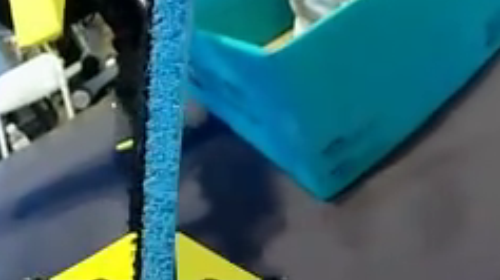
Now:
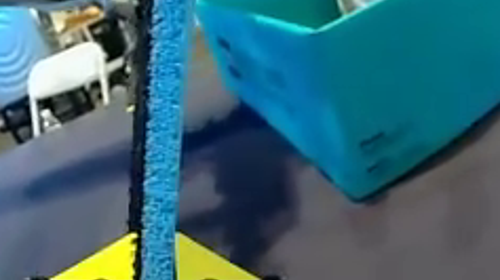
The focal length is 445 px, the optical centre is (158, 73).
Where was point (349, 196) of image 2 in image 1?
[317, 197]
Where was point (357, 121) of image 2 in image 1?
[319, 130]
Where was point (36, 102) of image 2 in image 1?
[0, 116]
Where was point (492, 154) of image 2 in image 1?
[451, 144]
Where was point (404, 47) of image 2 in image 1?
[358, 55]
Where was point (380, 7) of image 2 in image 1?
[335, 19]
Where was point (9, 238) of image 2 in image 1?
out of view
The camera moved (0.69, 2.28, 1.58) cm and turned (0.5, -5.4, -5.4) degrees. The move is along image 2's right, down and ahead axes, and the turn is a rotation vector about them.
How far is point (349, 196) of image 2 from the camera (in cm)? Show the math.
Match in image 1: (317, 197)
Lens distortion: too large to triangulate
Estimated depth ≈ 31.0 cm
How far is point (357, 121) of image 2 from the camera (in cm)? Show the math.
Match in image 1: (319, 130)
Lens distortion: too large to triangulate
Estimated depth ≈ 28.1 cm
